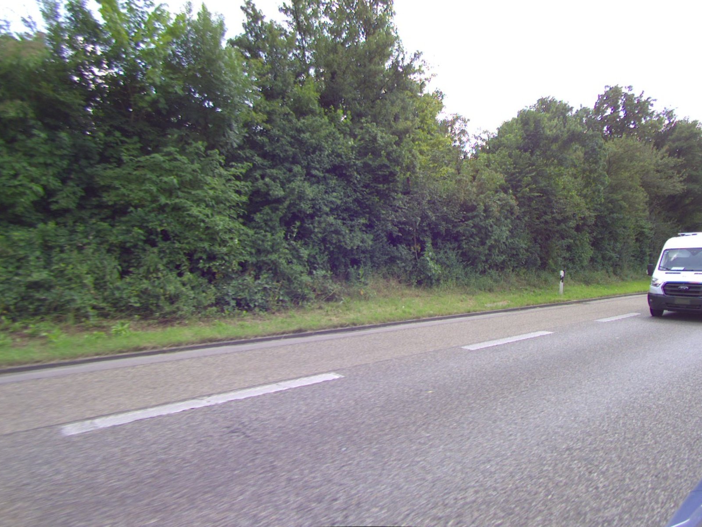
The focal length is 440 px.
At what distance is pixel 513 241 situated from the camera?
20.4m

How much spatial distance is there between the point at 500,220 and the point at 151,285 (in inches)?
577

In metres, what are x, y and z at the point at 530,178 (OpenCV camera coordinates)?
(8.47, -3.87, 20.11)

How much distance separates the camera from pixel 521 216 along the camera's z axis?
21161 millimetres

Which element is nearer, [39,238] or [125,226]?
[39,238]

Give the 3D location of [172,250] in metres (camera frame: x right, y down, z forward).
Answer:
(-4.18, -0.28, 10.40)

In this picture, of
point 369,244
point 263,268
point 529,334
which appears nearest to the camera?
point 529,334

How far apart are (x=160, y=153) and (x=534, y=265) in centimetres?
1787

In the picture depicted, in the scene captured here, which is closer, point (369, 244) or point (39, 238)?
point (39, 238)

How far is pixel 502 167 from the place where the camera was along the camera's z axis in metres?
20.5

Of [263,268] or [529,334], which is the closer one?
[529,334]

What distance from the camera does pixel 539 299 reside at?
15.6 m

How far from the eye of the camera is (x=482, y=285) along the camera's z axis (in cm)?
1766

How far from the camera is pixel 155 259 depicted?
32.6 ft

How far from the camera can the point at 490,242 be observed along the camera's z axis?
1820 cm

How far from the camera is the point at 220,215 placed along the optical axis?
10.8 m

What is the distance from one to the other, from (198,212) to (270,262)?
2.39 m

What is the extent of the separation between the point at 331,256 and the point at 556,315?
7.24m

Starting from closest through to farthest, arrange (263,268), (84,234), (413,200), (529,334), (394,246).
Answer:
(529,334), (84,234), (263,268), (394,246), (413,200)

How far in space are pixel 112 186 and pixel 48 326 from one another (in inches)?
155

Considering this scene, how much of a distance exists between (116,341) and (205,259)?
4.13m

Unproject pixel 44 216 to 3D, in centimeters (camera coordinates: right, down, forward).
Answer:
(-688, -102, 1010)

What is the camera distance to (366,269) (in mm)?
14910
